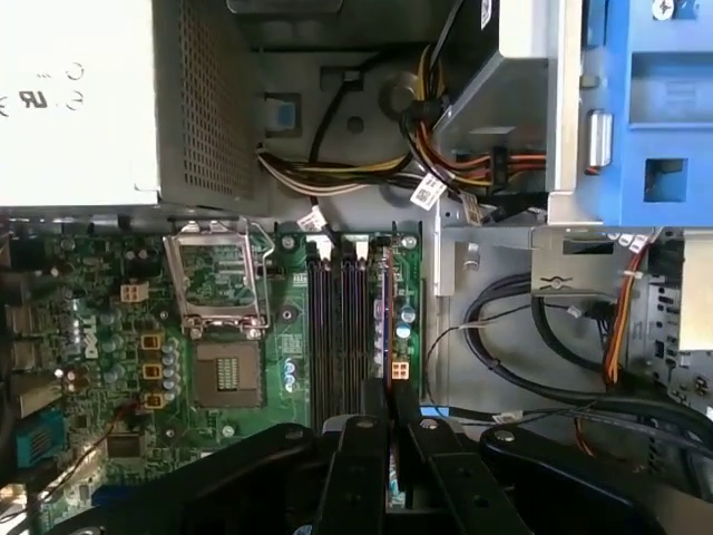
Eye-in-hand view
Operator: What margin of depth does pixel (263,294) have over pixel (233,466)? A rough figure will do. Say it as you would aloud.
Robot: seven inches
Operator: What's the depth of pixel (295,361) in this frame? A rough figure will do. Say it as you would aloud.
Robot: eleven inches
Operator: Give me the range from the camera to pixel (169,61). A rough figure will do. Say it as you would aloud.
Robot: five inches
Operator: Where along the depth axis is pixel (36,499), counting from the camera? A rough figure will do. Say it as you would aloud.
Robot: eleven inches
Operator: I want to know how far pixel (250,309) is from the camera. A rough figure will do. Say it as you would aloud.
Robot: ten inches
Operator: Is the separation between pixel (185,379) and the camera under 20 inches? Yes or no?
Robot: yes
